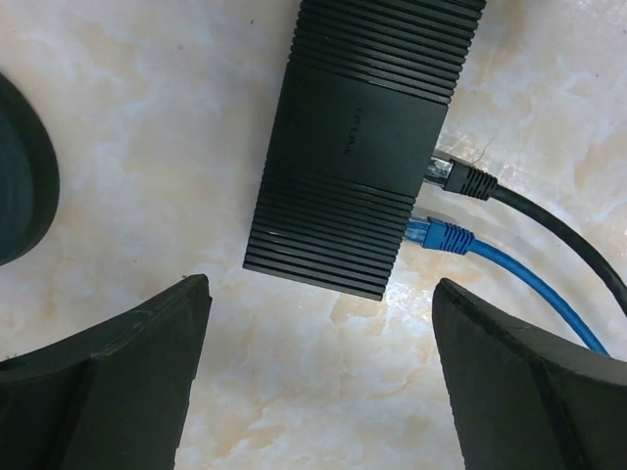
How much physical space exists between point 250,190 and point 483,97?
114 millimetres

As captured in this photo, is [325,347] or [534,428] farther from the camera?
[325,347]

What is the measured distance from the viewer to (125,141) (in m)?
0.197

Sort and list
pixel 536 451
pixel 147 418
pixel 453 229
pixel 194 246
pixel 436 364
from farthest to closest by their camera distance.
pixel 436 364 → pixel 194 246 → pixel 453 229 → pixel 147 418 → pixel 536 451

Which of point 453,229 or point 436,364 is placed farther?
point 436,364

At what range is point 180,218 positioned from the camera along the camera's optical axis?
0.690ft

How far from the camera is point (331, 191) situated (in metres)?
0.176

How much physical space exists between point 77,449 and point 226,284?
0.151m

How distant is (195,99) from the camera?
0.623 feet

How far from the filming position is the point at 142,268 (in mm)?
221

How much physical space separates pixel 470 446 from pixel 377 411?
0.487 feet

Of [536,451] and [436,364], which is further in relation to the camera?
[436,364]

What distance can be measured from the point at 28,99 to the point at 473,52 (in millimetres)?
199

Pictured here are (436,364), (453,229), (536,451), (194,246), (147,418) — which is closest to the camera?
(536,451)

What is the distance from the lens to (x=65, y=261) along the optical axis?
22.0cm

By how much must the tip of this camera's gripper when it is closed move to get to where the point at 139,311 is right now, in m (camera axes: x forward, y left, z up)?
(-0.040, 0.046, -0.001)

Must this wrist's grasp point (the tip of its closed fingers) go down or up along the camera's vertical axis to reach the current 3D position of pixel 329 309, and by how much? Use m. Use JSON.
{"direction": "down", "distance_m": 0.021}

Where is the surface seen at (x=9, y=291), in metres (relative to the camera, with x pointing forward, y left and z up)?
(0.227, 0.164, -0.030)

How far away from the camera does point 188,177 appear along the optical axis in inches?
7.99

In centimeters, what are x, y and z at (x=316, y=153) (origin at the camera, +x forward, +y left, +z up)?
(17.1, -0.1, 3.3)

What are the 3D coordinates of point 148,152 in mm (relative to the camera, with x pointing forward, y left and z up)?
(199, 78, 39)

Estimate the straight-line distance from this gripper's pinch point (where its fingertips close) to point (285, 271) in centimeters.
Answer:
4.2

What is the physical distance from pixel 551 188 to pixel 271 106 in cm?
13.7

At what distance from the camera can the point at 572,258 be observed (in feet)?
0.698

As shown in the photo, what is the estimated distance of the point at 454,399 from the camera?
0.125m

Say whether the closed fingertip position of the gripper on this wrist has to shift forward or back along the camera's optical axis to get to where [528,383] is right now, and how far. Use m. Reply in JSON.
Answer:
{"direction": "back", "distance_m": 0.070}
